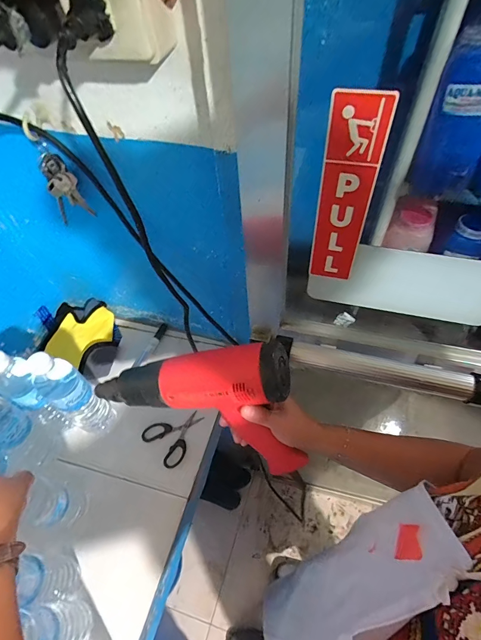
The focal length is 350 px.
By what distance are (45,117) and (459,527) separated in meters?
0.592

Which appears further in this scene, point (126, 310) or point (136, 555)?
point (126, 310)

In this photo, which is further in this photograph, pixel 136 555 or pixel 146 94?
pixel 136 555

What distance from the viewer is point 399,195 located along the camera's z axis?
1.287 metres

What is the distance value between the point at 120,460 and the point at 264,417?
31.9 centimetres

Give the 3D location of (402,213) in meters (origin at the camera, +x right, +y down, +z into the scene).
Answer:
(0.610, -0.389, 1.346)

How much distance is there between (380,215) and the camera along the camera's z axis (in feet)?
4.515

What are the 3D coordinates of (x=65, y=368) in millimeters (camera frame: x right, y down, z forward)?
(-256, 76, 508)

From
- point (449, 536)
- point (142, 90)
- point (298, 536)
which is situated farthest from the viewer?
point (298, 536)

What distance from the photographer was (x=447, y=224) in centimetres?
135.0

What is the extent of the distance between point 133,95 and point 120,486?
1.790 ft

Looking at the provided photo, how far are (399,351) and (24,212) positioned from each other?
0.627 m

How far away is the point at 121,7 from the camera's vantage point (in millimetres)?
297

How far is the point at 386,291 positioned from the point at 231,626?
122.6 cm

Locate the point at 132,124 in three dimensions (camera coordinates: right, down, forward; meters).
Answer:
(-0.122, -0.218, 0.422)

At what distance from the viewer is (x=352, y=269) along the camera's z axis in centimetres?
42.4

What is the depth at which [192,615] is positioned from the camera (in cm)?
106.4

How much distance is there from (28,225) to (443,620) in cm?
72.7

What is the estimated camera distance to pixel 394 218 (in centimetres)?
137.2

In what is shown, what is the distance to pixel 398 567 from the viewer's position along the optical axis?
0.804ft

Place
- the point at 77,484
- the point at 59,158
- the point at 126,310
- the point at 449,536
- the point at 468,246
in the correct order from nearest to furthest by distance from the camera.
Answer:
the point at 449,536 → the point at 59,158 → the point at 77,484 → the point at 126,310 → the point at 468,246

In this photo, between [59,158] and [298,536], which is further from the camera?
[298,536]

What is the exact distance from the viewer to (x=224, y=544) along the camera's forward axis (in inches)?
46.83
